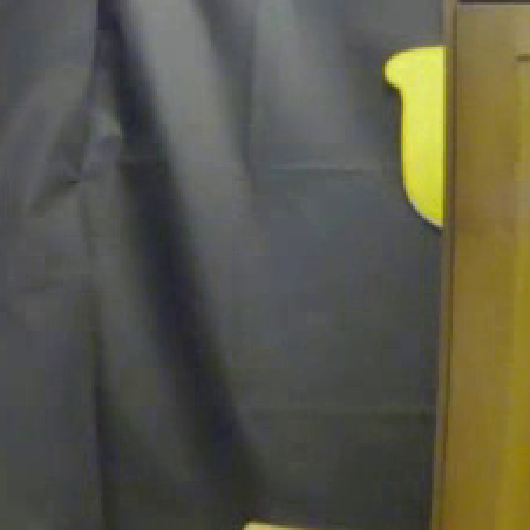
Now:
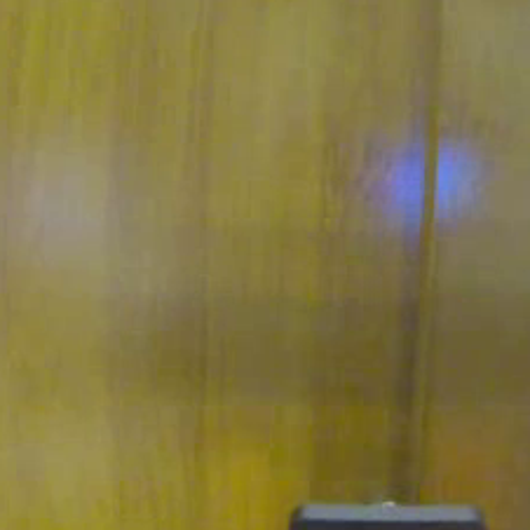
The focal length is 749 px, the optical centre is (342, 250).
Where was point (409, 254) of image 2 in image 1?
out of view
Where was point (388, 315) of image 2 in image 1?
out of view
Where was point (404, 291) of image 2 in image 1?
out of view
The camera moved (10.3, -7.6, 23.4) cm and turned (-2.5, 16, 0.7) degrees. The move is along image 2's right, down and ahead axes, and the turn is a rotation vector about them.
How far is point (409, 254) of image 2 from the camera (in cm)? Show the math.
Same point in image 1: out of view, so can't triangulate
Estimated depth: about 12.0 cm
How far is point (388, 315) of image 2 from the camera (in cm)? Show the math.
Same point in image 1: out of view, so can't triangulate
Estimated depth: about 12.2 cm
